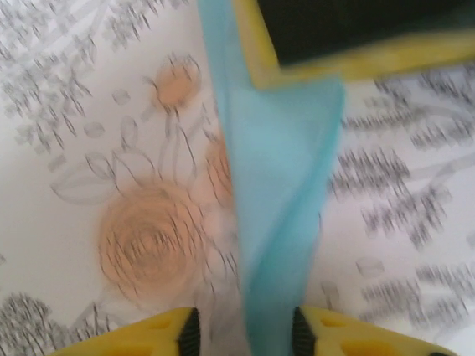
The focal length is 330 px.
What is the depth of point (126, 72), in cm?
12.0
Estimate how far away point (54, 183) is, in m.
0.120
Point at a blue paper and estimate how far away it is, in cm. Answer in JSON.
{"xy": [281, 131], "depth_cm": 10.5}
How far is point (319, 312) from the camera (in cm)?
8.3
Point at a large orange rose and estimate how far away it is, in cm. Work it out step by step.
Location: (151, 243)
Edge pixels: (144, 184), (158, 301)
Span in the image = sqrt((158 - 144)**2 + (301 - 184)**2) = 118 px
Actual span ~ 3.9 cm
Distance from the camera = focal length * actual span / span in the image = 330 * 3.9 / 118 = 10.9 cm
